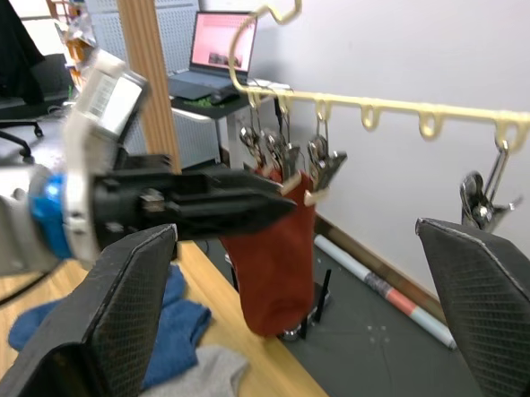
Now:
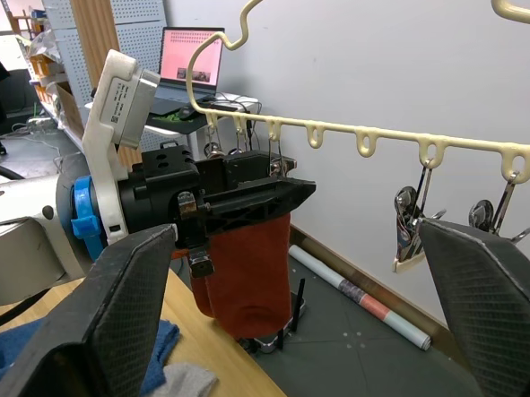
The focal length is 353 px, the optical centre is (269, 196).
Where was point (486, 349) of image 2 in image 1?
on the gripper
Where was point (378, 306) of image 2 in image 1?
[405, 301]
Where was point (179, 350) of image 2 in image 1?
[211, 333]
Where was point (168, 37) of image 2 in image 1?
[200, 21]
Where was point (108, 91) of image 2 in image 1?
moved
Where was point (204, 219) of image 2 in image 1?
moved
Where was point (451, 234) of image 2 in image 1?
on the gripper
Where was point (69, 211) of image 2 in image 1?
moved
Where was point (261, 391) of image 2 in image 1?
[293, 379]
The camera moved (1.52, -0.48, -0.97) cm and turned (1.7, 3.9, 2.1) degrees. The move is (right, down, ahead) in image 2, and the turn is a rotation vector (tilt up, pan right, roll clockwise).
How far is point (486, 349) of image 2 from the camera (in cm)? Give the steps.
Match in image 1: it moves with the camera, so can't triangulate
Depth ~ 7.3 cm
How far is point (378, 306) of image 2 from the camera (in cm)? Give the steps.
Match in image 1: (405, 301)
Lens distortion: small
Without the rotation = (405, 301) rotated by (-1.7, -3.9, -2.1) degrees = (383, 305)
Shift in x = 383 - 378 = 5 px, too small to triangulate
Depth ~ 134.4 cm
